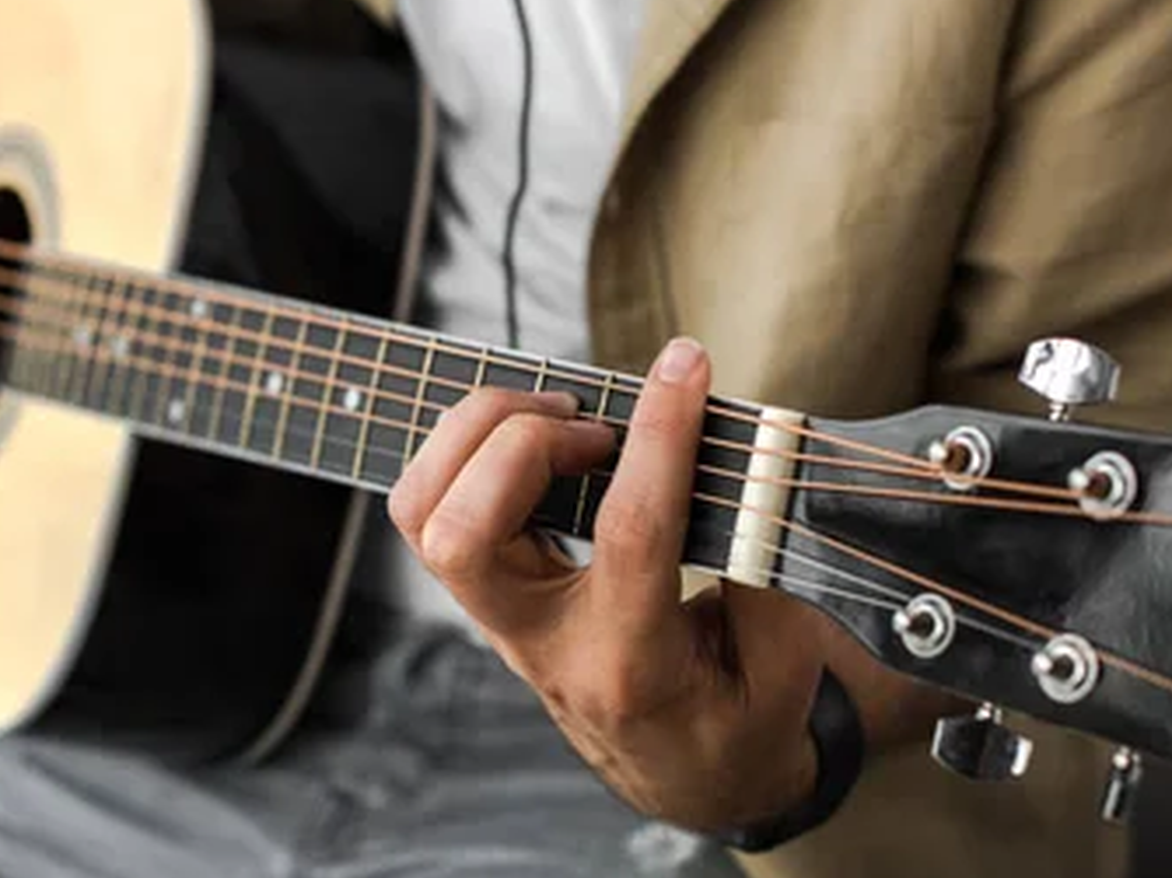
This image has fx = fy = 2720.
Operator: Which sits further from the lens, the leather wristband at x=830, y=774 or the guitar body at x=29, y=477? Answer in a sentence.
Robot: Of the guitar body at x=29, y=477 and the leather wristband at x=830, y=774, the more distant from the viewpoint is the guitar body.
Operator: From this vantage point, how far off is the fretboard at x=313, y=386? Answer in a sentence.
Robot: The camera is separated from the fretboard at x=313, y=386 by 108.0 centimetres.
